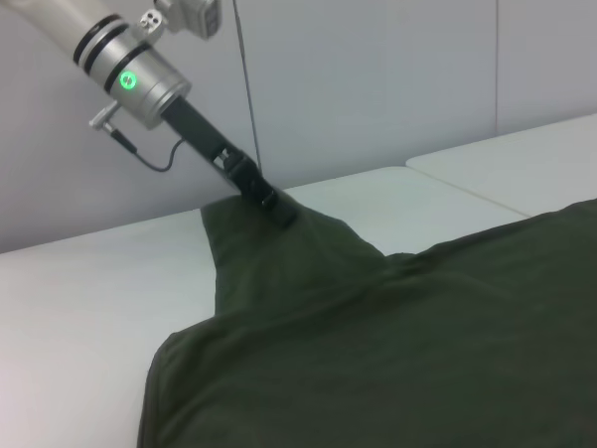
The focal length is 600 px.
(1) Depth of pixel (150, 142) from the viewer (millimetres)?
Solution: 787 millimetres
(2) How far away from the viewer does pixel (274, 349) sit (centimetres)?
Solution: 44.8 centimetres
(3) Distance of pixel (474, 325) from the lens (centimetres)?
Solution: 45.5 centimetres
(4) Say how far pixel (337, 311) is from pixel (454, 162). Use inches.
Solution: 17.7 inches
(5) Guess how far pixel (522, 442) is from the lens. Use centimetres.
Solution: 34.1 centimetres
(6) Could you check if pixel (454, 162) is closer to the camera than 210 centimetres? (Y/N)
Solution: Y
